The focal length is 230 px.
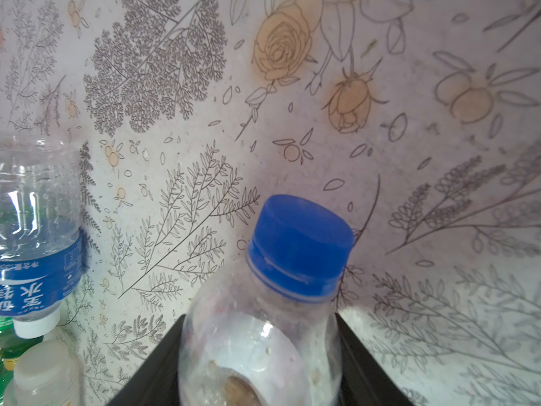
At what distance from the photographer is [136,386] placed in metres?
0.060

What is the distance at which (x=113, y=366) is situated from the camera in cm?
22.2

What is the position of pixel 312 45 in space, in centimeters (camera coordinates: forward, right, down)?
(9.4, 1.7, -6.2)

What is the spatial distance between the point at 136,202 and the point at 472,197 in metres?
0.186

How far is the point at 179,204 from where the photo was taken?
0.469 feet

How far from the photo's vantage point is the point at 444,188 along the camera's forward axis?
8.5 cm

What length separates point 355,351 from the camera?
0.074 metres

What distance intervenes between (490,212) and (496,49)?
0.160 feet

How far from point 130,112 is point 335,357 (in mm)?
171

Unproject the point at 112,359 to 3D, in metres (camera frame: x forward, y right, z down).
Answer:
(0.221, -0.156, 0.145)

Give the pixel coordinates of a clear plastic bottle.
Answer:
(266, 316)

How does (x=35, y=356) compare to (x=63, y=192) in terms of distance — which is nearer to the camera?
(x=63, y=192)

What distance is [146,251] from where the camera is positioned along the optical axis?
16.7 cm

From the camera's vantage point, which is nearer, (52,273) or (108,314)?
(52,273)

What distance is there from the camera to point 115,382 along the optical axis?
0.744 ft

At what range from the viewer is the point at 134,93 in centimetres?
14.3

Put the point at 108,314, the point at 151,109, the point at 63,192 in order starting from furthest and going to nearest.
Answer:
the point at 108,314 > the point at 63,192 > the point at 151,109

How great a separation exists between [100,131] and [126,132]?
0.104 feet
